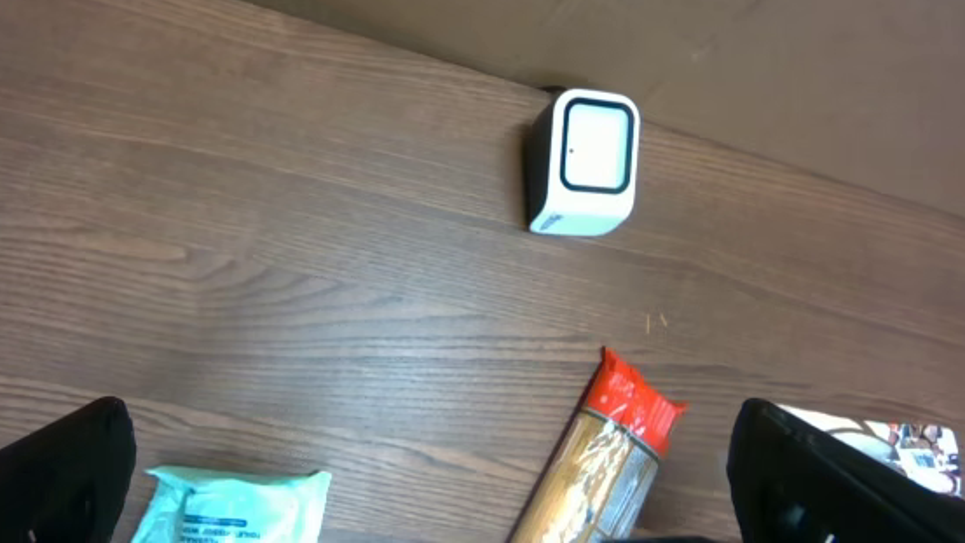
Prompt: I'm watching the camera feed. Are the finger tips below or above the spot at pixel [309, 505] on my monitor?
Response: In the picture, the finger tips are above the spot at pixel [309, 505].

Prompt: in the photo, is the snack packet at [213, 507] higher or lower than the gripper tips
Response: In the photo, the snack packet at [213, 507] appears lower than the gripper tips.

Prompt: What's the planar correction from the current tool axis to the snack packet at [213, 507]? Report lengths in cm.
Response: That's 15.2 cm left and 28.5 cm down.

